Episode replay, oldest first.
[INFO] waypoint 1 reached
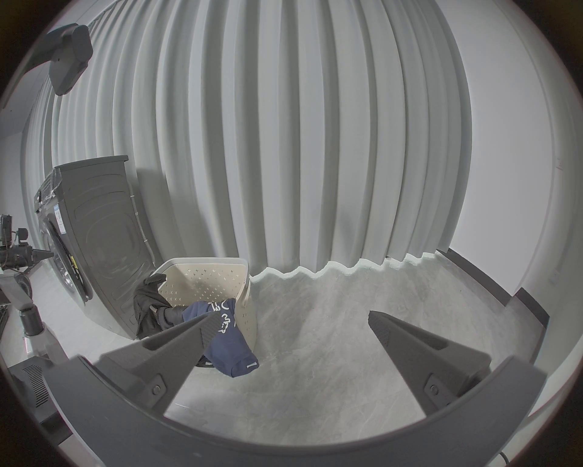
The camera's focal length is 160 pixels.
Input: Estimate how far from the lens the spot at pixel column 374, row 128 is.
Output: From the lens, the spot at pixel column 374, row 128 is about 68.7 cm away.
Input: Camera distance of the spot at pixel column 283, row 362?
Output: The camera depth at the spot at pixel column 283, row 362 is 51.2 cm.
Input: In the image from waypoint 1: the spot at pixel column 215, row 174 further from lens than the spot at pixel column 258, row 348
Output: Yes
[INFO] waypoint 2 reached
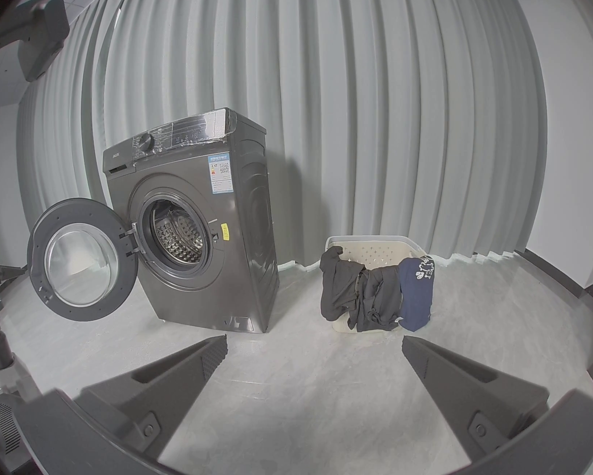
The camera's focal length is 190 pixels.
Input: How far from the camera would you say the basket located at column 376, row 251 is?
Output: The distance from the camera to the basket located at column 376, row 251 is 82.3 cm.
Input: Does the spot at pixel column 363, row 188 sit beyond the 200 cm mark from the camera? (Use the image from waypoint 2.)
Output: No
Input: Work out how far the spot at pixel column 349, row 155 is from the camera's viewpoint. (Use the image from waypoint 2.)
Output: The photo places the spot at pixel column 349, row 155 at a depth of 94.2 cm.
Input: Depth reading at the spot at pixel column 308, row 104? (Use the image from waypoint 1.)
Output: Along the camera's viewing axis, the spot at pixel column 308, row 104 is 64.3 cm out.
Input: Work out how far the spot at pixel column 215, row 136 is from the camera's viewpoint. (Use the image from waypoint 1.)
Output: Along the camera's viewing axis, the spot at pixel column 215, row 136 is 67.4 cm out.
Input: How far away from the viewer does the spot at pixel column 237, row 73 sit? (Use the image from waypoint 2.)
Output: The estimated depth of the spot at pixel column 237, row 73 from the camera is 83.9 cm.
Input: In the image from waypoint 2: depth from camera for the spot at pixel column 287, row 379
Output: Looking through the camera, the spot at pixel column 287, row 379 is about 56.6 cm away.
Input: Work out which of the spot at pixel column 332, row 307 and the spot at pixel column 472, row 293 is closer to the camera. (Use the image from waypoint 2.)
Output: Checking the spot at pixel column 332, row 307 against the spot at pixel column 472, row 293, the one with less depth is the spot at pixel column 332, row 307.
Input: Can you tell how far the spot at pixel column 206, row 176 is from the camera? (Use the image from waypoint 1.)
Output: From where the picture was taken, the spot at pixel column 206, row 176 is about 70.9 cm away.
